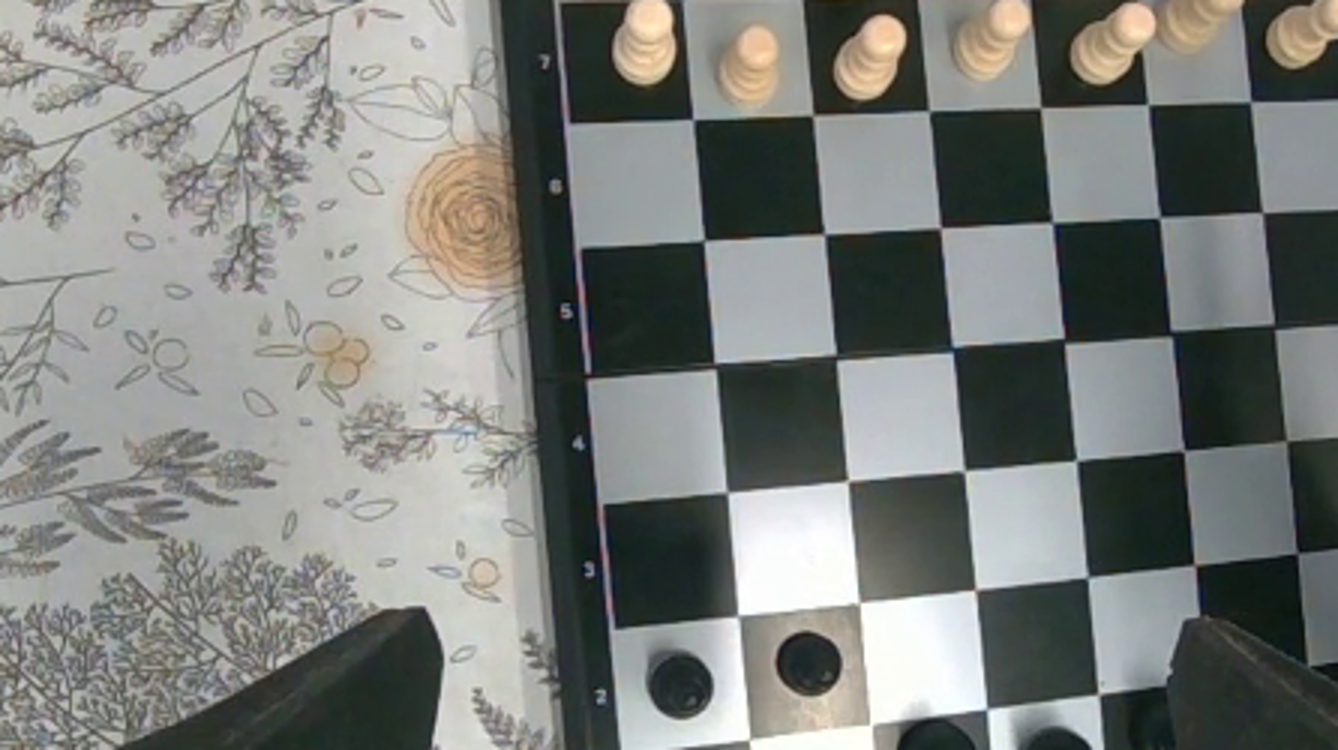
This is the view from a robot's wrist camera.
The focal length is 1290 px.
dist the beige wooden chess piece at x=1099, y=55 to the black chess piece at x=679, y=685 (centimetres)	19.9
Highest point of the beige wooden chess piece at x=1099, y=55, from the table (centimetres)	4.2
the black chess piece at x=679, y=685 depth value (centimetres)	32.3
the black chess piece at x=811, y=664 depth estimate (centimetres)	33.0
